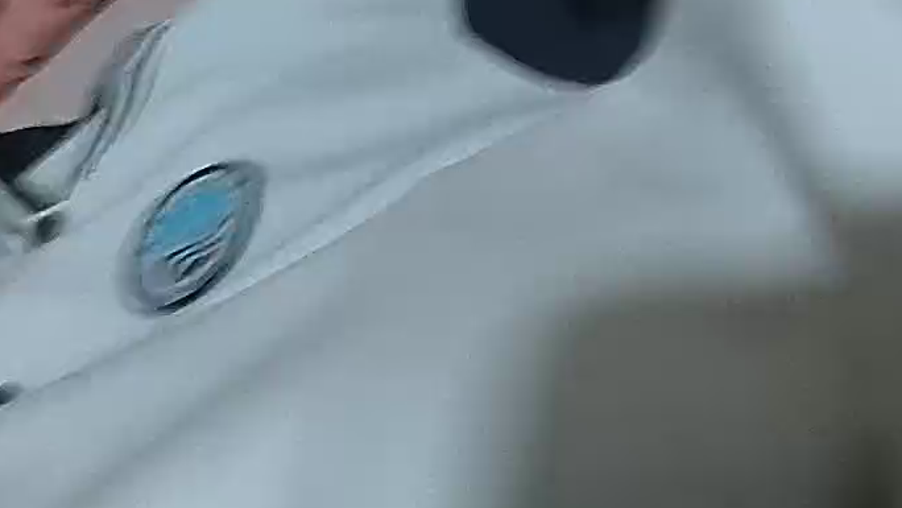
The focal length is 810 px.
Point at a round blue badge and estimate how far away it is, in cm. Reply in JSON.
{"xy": [191, 238], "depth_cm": 26.5}
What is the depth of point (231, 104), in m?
0.319
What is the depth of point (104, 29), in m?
0.615
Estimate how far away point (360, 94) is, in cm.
26.2
